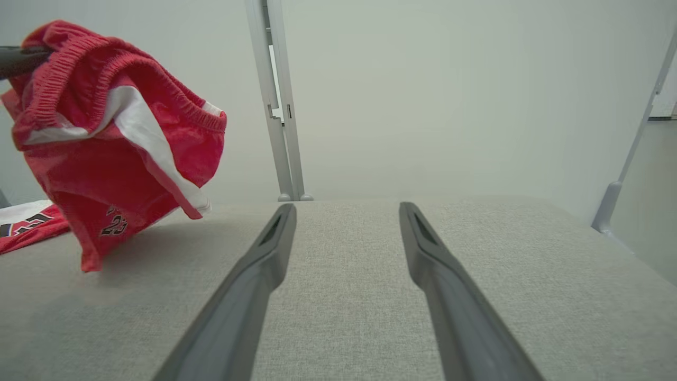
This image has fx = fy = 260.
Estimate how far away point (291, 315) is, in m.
0.244
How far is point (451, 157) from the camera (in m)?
0.715
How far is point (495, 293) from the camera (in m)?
0.257
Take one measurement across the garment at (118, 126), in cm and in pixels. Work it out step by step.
Actual size ≈ 20.7 cm
Endpoints: (61, 21), (166, 214)
Size in pixels = √((166 - 61)² + (214 - 21)²) = 220 px
